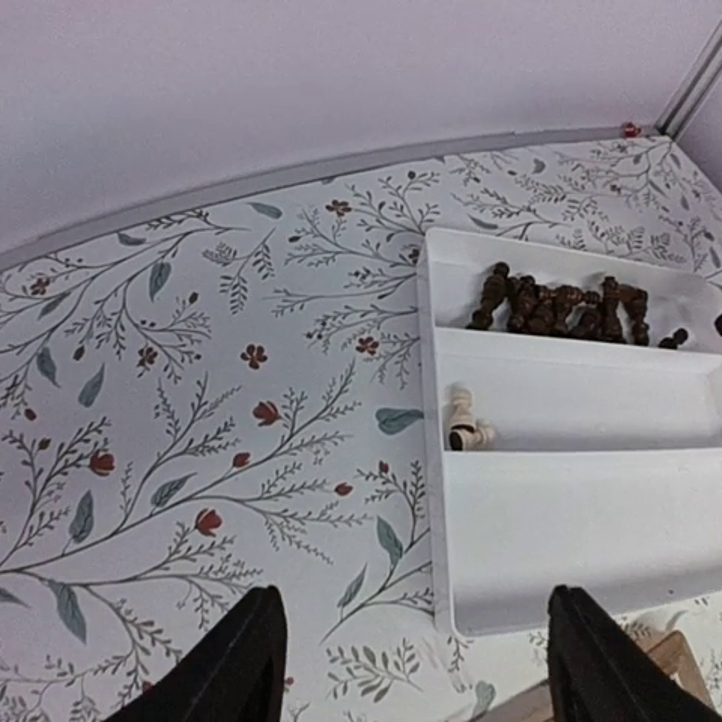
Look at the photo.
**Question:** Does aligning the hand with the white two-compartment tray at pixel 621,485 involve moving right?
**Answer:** yes

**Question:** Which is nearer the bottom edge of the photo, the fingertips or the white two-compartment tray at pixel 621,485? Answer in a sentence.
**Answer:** The fingertips are nearer the bottom of the photo than the white two-compartment tray at pixel 621,485.

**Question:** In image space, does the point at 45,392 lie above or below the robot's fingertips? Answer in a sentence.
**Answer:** In the photo, the point at 45,392 is above the robot's fingertips.

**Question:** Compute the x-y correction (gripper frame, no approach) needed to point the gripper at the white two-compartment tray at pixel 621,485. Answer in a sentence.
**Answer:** Aligning the claw with the white two-compartment tray at pixel 621,485 in the tool frame takes 5.6in to the right and 5.3in down.

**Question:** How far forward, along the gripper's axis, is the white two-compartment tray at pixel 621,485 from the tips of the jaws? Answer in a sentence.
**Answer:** The forward offset of the white two-compartment tray at pixel 621,485 from the gripper's fingertips along the approach axis is 7.7in.

